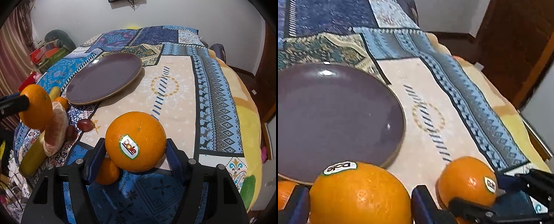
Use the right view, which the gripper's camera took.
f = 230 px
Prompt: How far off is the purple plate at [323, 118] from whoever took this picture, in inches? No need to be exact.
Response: 10 inches.

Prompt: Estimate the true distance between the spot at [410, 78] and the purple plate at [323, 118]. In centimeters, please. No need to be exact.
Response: 18 centimeters.

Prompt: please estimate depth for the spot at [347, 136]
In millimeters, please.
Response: 257 millimeters.

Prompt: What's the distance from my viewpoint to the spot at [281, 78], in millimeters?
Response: 270 millimeters.

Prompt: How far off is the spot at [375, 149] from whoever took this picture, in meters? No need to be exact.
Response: 0.25 meters.

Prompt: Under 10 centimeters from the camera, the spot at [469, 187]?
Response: No.

